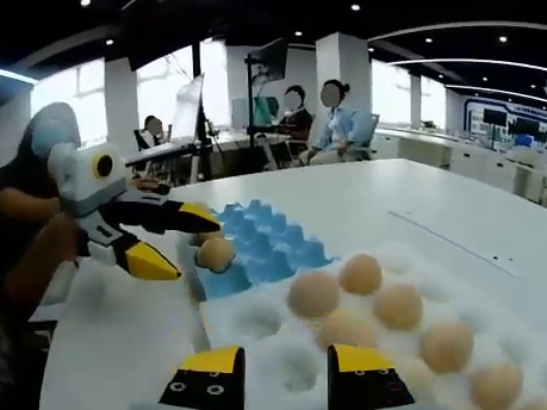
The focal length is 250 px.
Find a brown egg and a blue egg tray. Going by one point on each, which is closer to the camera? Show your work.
Brown egg: pixel (359, 277), depth ≈ 21.1 cm
Blue egg tray: pixel (274, 250), depth ≈ 27.7 cm
Comparison: 21.1 < 27.7
Closer to the camera: brown egg
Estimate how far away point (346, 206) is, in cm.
50.0
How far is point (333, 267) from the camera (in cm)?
24.7
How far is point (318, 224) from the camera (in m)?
0.42
